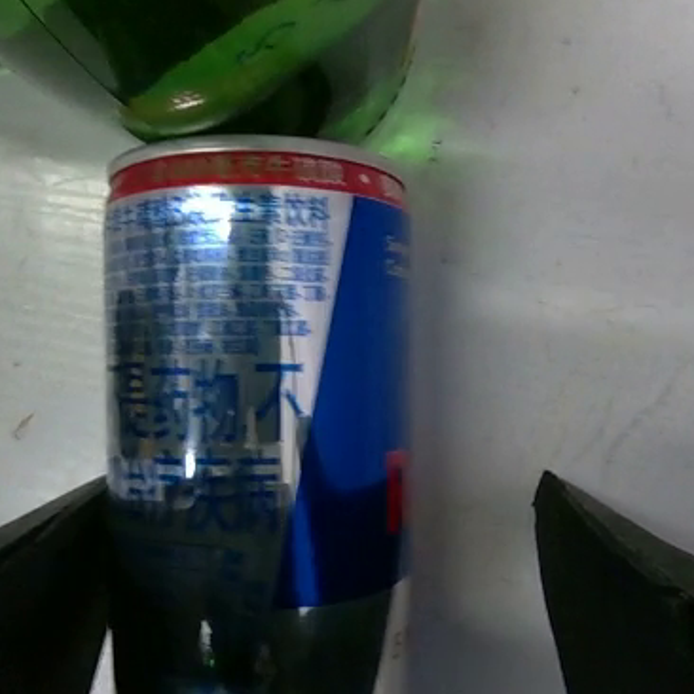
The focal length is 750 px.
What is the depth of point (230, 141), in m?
0.106
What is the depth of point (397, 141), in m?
0.153
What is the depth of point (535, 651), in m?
0.153
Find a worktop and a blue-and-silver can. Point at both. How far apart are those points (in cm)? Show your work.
Worktop: at (645, 239), depth ≈ 14.6 cm
Blue-and-silver can: at (247, 448), depth ≈ 10.6 cm
Gap across the image ≈ 8.2 cm
Depth gap = 14.6 − 10.6 = 4.0 cm
Distance = √(gap across the image² + depth gap²) = √(8.2² + 4.0²) = 9.1 cm
